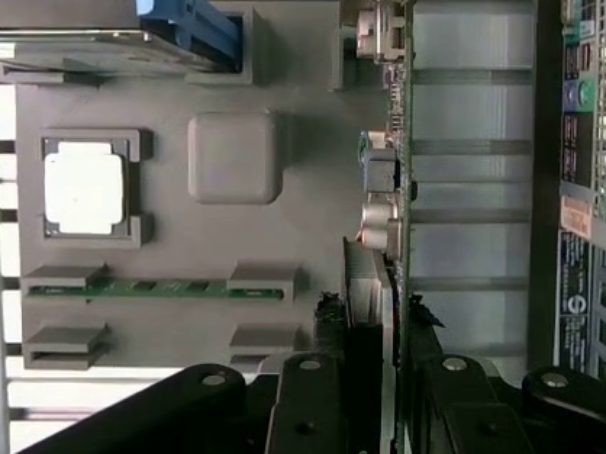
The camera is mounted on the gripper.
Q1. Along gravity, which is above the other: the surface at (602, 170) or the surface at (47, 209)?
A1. the surface at (602, 170)

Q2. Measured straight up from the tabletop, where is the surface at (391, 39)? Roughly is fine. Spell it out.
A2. eighteen centimetres

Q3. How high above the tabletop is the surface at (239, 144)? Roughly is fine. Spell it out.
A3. fifteen centimetres

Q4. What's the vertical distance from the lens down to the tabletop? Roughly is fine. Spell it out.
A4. thirty-two centimetres

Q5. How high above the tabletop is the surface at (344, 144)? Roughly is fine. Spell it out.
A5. zero centimetres

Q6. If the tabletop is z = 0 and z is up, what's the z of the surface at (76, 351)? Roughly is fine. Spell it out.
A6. three centimetres

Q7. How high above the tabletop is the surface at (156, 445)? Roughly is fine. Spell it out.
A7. twenty-four centimetres

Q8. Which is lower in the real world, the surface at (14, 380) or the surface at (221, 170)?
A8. the surface at (14, 380)

